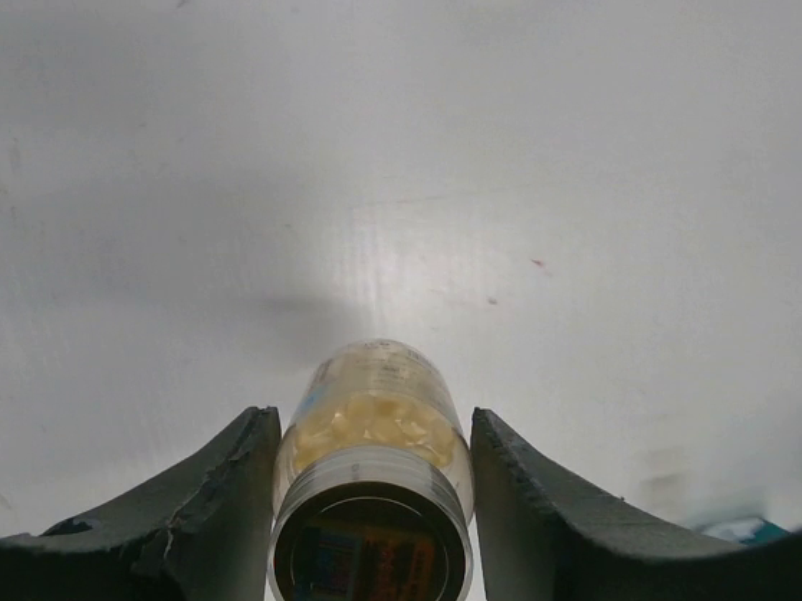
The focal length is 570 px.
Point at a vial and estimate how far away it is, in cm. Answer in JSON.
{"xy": [368, 554], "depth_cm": 10.8}
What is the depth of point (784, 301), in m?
0.31
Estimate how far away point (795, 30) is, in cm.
27.1
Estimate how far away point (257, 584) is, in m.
0.12
